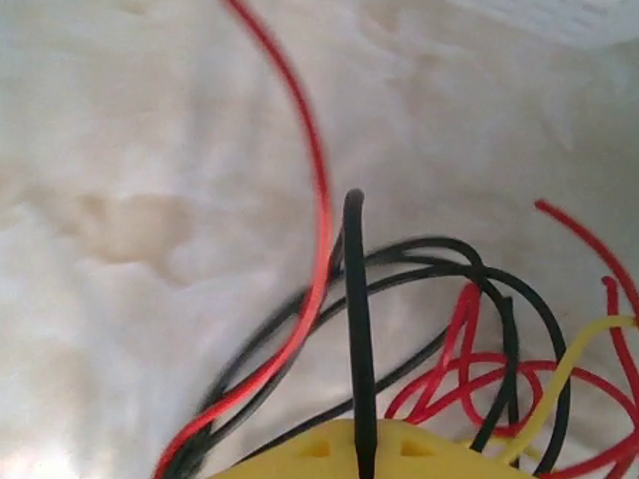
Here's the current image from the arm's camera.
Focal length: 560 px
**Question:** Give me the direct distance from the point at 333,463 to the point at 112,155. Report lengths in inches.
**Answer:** 5.9 inches

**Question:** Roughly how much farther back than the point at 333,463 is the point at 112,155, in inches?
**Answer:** 4.6 inches

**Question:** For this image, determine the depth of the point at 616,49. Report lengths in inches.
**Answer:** 7.1 inches

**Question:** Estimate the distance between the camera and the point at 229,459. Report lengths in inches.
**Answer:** 7.2 inches

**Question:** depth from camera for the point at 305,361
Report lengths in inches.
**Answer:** 7.2 inches

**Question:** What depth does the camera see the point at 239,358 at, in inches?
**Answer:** 7.2 inches

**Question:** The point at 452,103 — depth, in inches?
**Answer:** 7.2 inches

